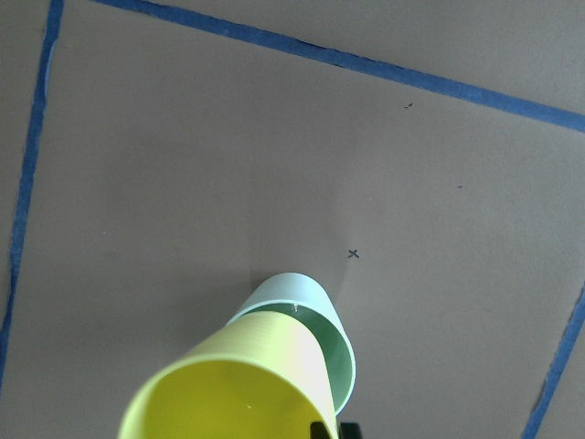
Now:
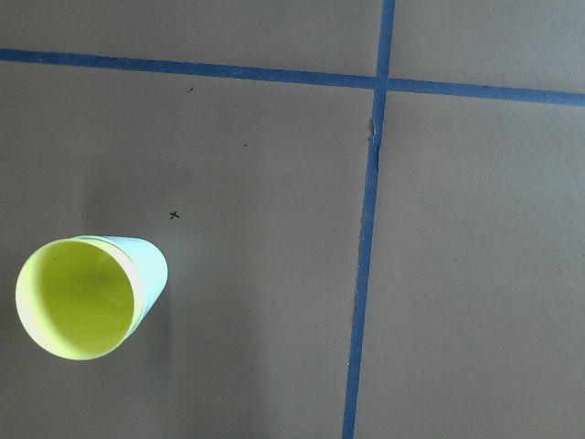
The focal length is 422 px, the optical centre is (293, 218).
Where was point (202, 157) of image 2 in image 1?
[403, 192]
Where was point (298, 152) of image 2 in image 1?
[523, 207]
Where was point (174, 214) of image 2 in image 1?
[353, 253]
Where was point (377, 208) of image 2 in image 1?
out of view
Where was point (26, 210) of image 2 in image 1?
[177, 216]
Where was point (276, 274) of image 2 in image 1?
[458, 344]
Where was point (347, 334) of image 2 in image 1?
[522, 422]
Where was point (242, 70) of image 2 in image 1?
[480, 93]
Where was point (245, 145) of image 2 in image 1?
[460, 187]
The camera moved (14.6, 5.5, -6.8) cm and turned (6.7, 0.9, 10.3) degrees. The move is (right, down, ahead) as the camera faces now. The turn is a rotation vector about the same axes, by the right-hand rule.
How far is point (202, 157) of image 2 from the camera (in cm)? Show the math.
In image 1: (403, 192)
Lens distortion: small
Without the rotation = (403, 192) rotated by (-6.7, -0.9, -10.3) degrees = (394, 223)
Shift in x = 394 - 202 = 192 px
Pixels from centre = 394 - 293 = 101 px
Depth = (focal length * move right - pixels from centre * move ahead) / shift = (422 * 14.6 - 101 * (-6.8)) / 192 = (6161.2 - (-686.8)) / 192 = 6848 / 192 = 35.7 cm
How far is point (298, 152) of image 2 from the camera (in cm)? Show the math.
In image 1: (523, 207)
Lens distortion: small
Without the rotation = (523, 207) rotated by (-6.7, -0.9, -10.3) degrees = (513, 216)
Shift in x = 513 - 298 = 215 px
Pixels from centre = 513 - 293 = 220 px
Depth = (focal length * move right - pixels from centre * move ahead) / shift = (422 * 14.6 - 220 * (-6.8)) / 215 = (6161.2 - (-1496)) / 215 = 7657.2 / 215 = 35.6 cm
